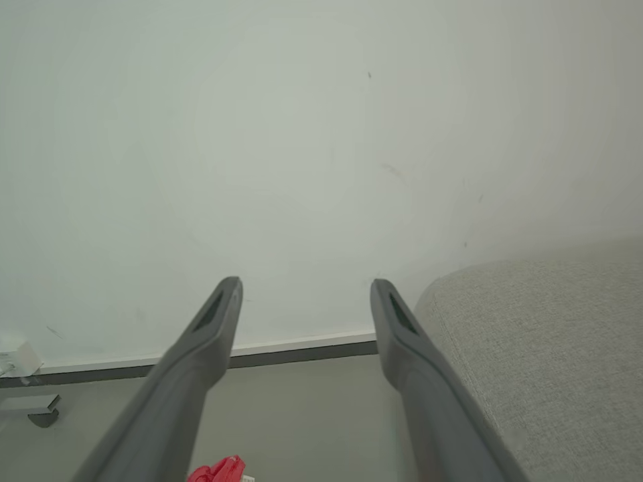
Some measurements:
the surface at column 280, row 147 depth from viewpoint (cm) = 61.6
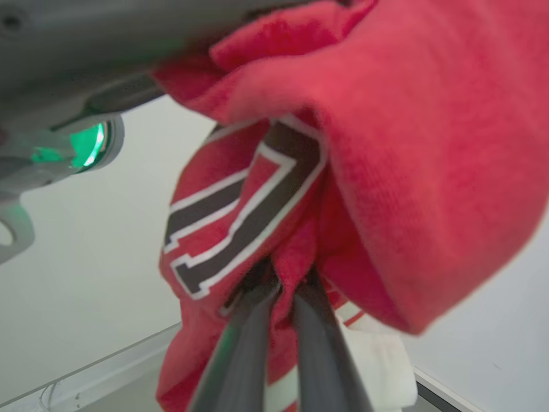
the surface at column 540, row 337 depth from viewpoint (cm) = 35.1
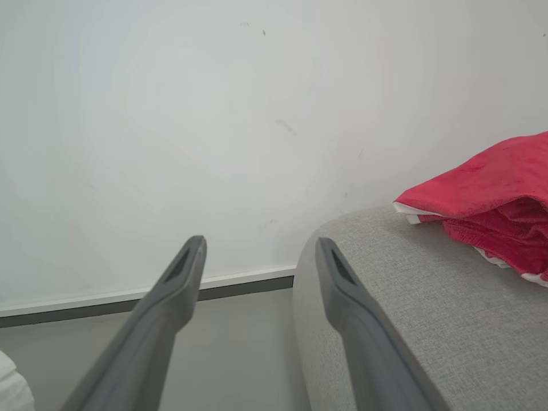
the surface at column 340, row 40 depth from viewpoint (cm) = 52.6
